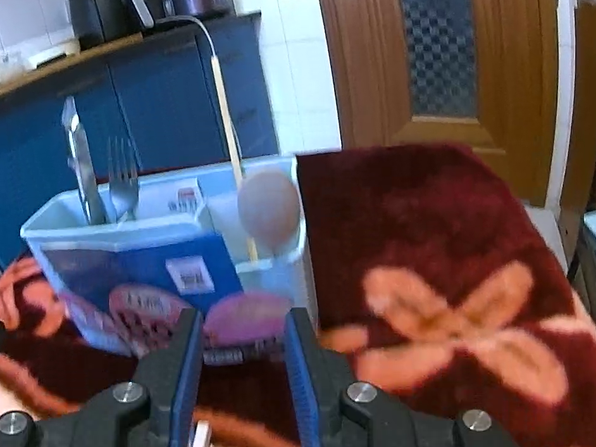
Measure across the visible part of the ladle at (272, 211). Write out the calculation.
Actual size ≈ 2.7 cm
Opposite edges: (239, 217), (300, 207)
Size in the image = √((300 − 239)² + (217 − 207)²) = 62 px
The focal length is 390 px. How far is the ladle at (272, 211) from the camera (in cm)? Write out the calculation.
Distance from the camera = focal length × actual size / size in the image = 390 × 2.7 / 62 = 17.0 cm
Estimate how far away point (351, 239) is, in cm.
33.4
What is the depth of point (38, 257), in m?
0.248
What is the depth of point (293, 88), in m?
1.508
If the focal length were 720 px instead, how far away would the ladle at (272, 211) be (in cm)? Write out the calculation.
Distance from the camera = focal length × actual size / size in the image = 720 × 2.7 / 62 = 31.4 cm
